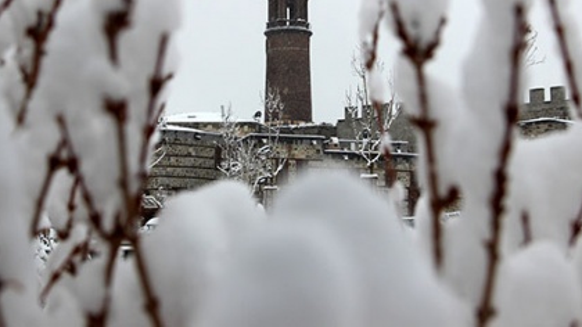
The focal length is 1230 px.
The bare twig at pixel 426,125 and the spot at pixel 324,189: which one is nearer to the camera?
spot at pixel 324,189
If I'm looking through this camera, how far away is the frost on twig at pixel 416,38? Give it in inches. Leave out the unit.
30.3
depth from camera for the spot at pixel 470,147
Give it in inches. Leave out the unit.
30.4
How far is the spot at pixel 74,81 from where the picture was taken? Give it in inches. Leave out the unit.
31.1
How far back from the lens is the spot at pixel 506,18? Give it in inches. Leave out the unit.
29.6
